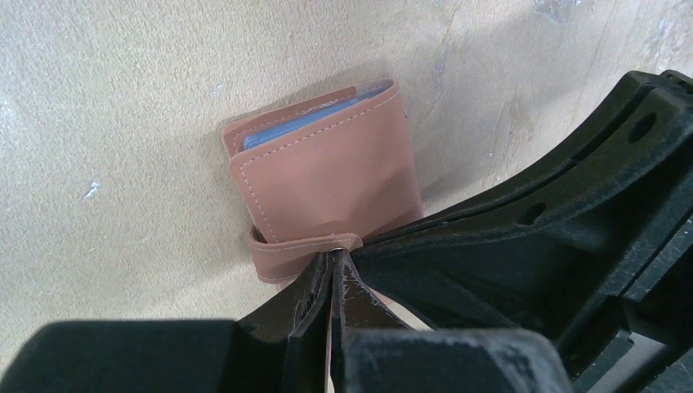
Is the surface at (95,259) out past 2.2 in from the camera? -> yep
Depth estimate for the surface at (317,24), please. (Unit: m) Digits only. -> 0.135
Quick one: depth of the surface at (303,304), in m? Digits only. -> 0.087
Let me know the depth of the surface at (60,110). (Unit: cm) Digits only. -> 10.8
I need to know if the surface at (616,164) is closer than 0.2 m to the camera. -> yep
